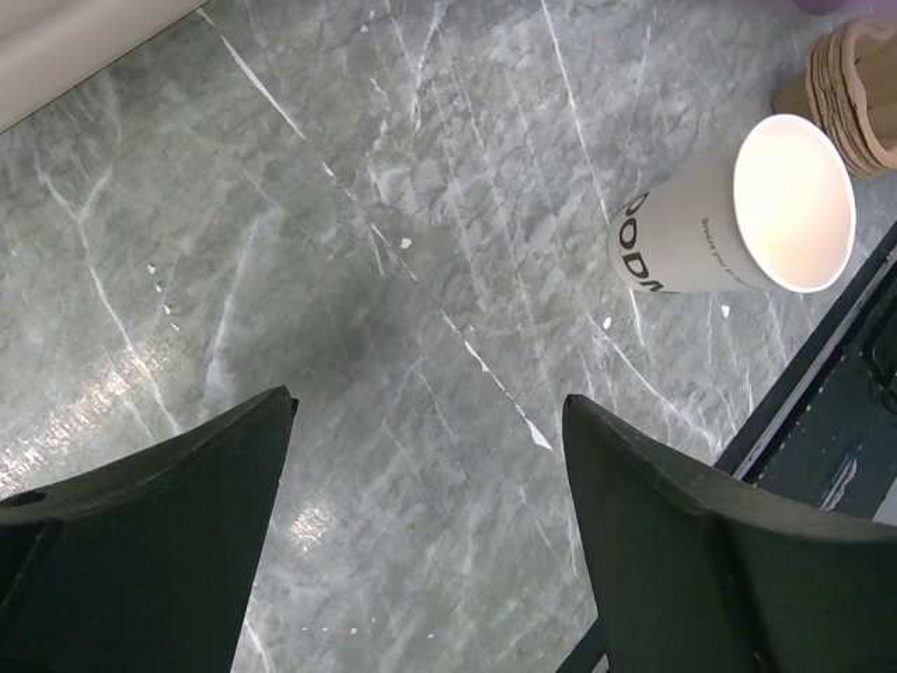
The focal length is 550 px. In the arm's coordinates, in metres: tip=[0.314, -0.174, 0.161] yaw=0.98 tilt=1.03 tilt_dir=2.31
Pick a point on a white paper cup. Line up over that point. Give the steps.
White paper cup: pixel (771, 237)
Spot straight below the gripper: (333, 399)
Error right in the image: about 0.216 m
Error up in the image: about 0.089 m
Image right, in the arm's axes = (cos(yaw), sin(yaw)) = (cos(0.98), sin(0.98)) = (0.557, 0.830)
Image up, in the arm's axes = (-sin(yaw), cos(yaw)) = (-0.830, 0.557)
Move = error right * image right + error up * image up = 0.216 * (0.557, 0.830) + 0.089 * (-0.830, 0.557) = (0.046, 0.229) m
New position = tip + move = (0.314, -0.174) + (0.046, 0.229) = (0.360, 0.055) m
Distance to move = sqrt(0.046^2 + 0.229^2) = 0.234 m
Lined up before moving (within 0.02 m)? 0.234 >= 0.02, so no
